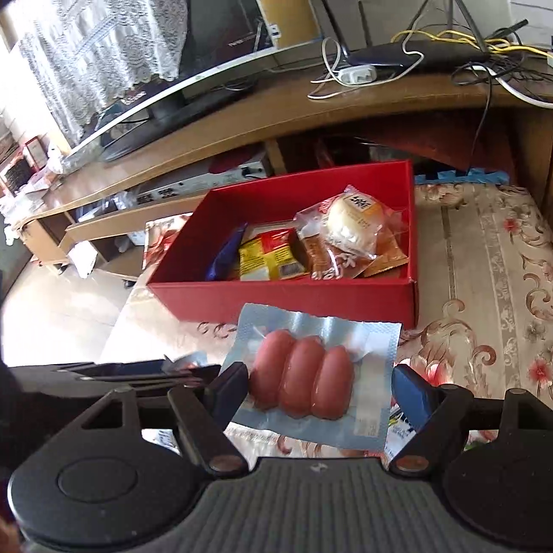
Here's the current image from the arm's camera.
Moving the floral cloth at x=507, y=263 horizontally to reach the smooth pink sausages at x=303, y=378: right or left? left
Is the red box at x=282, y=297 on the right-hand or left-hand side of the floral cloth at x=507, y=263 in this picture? left
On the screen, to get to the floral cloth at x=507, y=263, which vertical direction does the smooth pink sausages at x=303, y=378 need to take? up
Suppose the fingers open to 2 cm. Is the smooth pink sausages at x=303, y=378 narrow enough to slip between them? No
